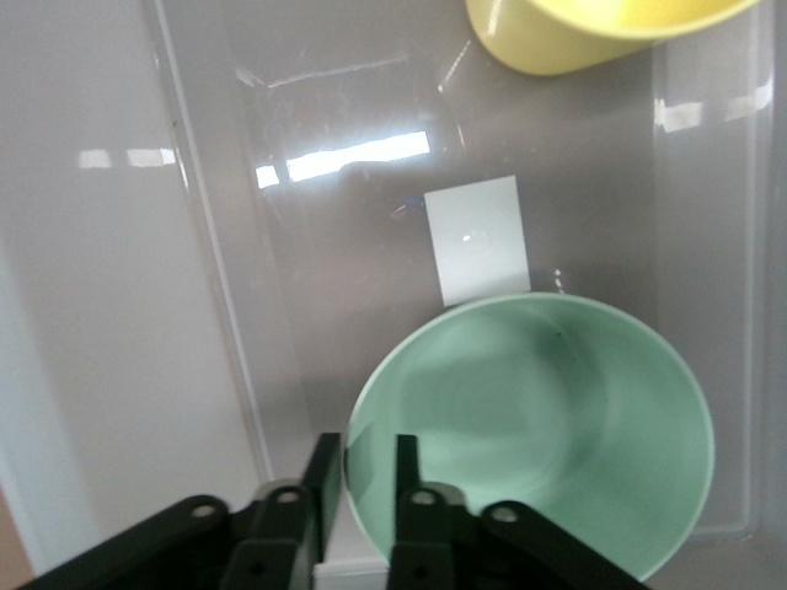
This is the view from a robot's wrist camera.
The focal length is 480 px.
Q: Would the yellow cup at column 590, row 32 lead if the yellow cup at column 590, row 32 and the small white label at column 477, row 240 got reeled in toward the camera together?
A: yes
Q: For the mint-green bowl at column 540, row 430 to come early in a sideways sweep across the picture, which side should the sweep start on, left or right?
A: right
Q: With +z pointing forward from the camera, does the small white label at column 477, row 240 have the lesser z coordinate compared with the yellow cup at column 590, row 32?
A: no
